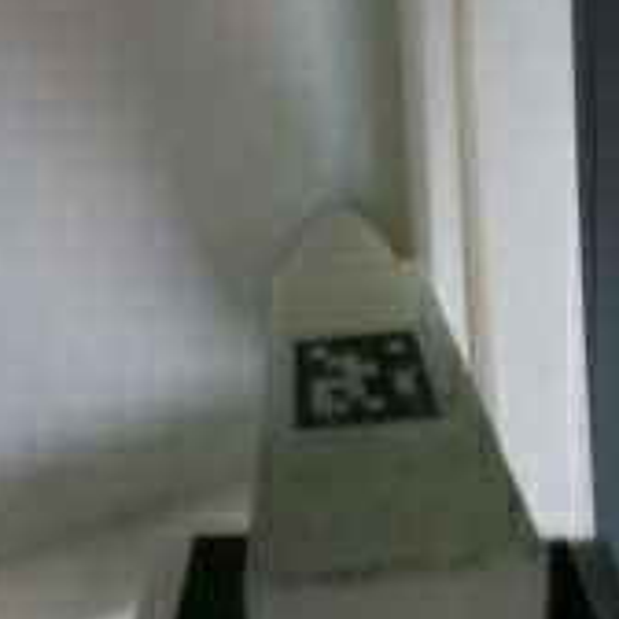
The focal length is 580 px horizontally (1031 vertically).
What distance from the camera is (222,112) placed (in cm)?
13.9

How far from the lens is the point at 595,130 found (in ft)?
0.481

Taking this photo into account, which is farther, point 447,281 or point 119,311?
point 119,311

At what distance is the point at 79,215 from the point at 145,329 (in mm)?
22

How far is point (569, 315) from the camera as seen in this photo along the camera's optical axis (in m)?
0.123

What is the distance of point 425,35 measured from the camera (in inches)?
4.48

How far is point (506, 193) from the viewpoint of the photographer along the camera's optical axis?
11.8 centimetres

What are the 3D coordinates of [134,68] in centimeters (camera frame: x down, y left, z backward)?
(-3.1, 4.0, -13.6)

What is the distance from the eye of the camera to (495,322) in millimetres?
123

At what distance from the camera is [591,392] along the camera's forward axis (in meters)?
0.159

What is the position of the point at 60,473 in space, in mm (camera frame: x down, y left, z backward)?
(23, 62, -151)

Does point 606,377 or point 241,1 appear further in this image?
point 606,377

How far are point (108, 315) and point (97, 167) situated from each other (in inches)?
0.80

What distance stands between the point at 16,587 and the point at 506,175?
12.7 centimetres

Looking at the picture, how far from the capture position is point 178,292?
145 millimetres

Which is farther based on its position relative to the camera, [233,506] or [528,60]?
[233,506]

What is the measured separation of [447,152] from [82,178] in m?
0.085
